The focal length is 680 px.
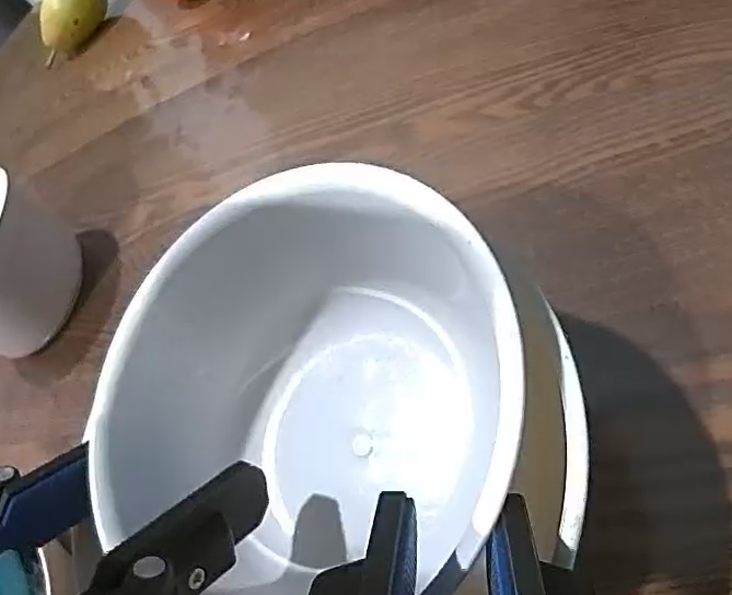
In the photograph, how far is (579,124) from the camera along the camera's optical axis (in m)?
0.222

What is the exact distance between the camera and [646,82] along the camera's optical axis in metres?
0.217

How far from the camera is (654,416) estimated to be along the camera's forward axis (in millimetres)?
166

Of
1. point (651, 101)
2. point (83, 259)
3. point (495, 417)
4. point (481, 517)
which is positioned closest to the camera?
point (481, 517)

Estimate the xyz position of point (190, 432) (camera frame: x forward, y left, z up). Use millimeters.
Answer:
(186, 51, -38)

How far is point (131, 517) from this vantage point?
165 millimetres

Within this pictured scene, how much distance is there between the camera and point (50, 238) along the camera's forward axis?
300 millimetres

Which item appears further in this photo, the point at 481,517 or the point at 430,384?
the point at 430,384

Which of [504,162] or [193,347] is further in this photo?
[504,162]

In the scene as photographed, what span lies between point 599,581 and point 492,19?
0.225 meters

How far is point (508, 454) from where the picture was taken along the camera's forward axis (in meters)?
0.110

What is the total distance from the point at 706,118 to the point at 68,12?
0.453 metres

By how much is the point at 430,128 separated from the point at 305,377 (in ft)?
0.377

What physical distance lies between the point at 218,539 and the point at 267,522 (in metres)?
0.042

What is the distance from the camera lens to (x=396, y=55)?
28.5cm

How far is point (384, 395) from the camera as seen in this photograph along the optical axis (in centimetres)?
17.8

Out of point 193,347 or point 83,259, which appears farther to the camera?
point 83,259

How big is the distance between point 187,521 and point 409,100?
19.0 cm

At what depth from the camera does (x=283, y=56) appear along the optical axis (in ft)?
1.074

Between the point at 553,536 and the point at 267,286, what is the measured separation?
4.10 inches

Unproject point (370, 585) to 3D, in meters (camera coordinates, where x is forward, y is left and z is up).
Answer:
(0.090, 0.000, -0.041)

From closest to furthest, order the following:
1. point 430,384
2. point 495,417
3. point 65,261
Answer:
1. point 495,417
2. point 430,384
3. point 65,261

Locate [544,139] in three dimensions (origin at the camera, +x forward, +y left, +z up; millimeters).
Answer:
(226, -61, 56)
